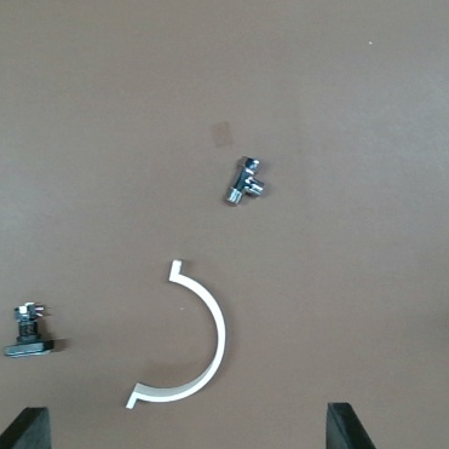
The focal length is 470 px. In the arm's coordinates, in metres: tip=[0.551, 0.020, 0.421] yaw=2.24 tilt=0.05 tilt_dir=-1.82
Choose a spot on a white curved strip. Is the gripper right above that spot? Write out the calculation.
White curved strip: pixel (220, 337)
Where the gripper would land: (224, 273)
Error right in the picture ≈ -0.006 m
Error up in the picture ≈ -0.078 m
Picture right, in the arm's axes = (cos(yaw), sin(yaw)) = (cos(2.24), sin(2.24)) = (-0.620, 0.784)
Picture up, in the arm's axes = (-sin(yaw), cos(yaw)) = (-0.784, -0.620)
Move = error right × picture right + error up × picture up = -0.006 × (-0.620, 0.784) + (-0.078) × (-0.784, -0.620) = (0.065, 0.044) m
Goal = tip + move = (0.551, 0.020) + (0.065, 0.044) = (0.616, 0.064) m
Distance to move = √(0.065² + 0.044²) = 0.078 m
Lined up (within 0.02 m)? 0.078 ≥ 0.02, so no
